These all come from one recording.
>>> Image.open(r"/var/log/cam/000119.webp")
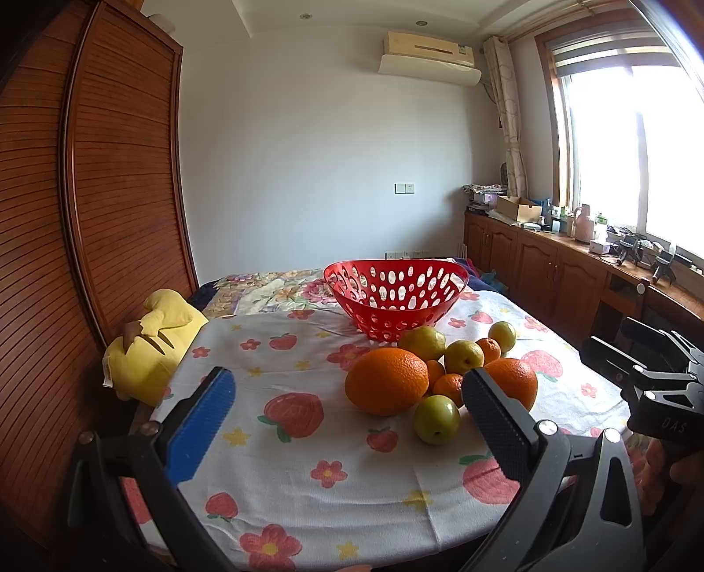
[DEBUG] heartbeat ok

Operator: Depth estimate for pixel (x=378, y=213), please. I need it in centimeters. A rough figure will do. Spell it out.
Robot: Two hundred seventeen centimetres.
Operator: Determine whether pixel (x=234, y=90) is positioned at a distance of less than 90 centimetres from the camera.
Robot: No.
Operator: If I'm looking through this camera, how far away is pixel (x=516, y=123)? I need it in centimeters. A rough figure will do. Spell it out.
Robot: One hundred fifty-six centimetres.
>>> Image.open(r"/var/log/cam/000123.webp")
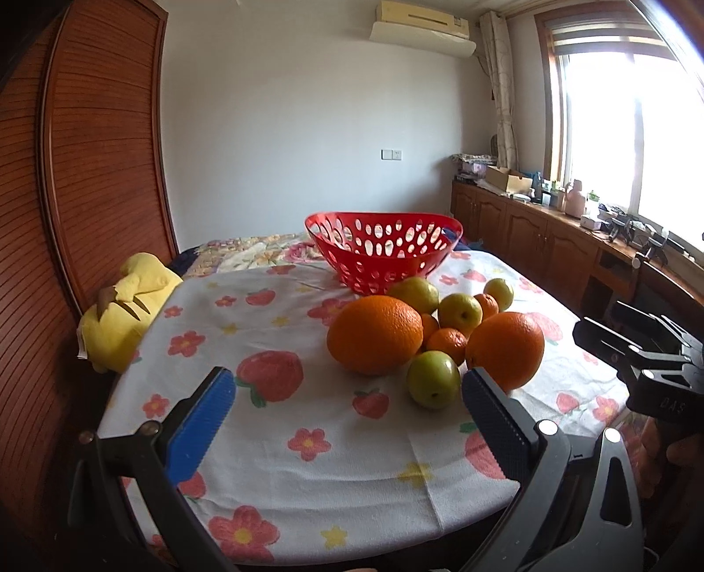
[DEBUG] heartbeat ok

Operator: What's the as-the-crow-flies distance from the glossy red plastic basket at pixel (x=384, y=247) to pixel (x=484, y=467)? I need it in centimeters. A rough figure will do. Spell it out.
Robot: Forty-one centimetres.
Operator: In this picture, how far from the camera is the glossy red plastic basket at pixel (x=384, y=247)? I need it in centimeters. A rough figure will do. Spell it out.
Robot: Fifty-one centimetres.
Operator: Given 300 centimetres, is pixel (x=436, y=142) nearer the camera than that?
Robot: Yes.
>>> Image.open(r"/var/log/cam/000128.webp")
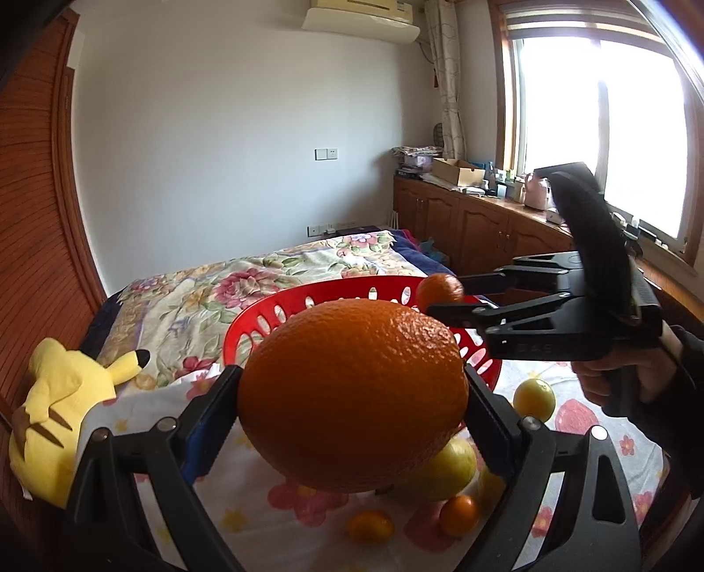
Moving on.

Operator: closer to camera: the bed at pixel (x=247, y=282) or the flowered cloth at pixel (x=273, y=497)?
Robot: The flowered cloth.
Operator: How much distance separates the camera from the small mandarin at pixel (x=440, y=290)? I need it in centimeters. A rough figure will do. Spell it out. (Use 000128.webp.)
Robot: Twenty-one centimetres.
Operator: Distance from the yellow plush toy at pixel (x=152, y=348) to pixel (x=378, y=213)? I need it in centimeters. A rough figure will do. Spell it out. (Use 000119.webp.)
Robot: One hundred ninety-seven centimetres.
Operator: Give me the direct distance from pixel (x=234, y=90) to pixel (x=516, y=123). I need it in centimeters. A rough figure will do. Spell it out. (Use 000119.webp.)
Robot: Two hundred twenty-nine centimetres.
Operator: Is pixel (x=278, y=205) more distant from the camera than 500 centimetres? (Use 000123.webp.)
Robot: No.
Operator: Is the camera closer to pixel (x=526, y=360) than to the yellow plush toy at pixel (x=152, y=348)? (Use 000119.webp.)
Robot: Yes.
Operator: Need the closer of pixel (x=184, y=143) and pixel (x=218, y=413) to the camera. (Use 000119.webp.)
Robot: Pixel (x=218, y=413).
